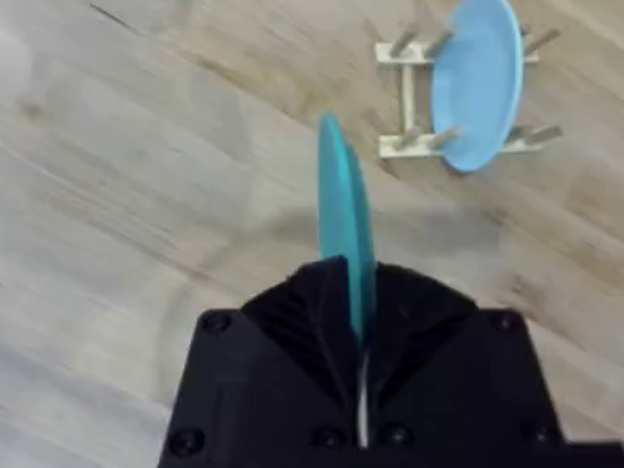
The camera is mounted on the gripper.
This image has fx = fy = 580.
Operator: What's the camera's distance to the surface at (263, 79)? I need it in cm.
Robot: 42.2 cm
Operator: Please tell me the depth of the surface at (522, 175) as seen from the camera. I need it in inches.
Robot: 17.4 in
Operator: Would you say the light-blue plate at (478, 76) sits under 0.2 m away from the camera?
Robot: nope
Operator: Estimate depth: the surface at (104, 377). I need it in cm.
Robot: 41.6 cm
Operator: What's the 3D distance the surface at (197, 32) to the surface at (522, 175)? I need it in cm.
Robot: 26.6 cm
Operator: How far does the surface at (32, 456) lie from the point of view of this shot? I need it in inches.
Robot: 16.3 in
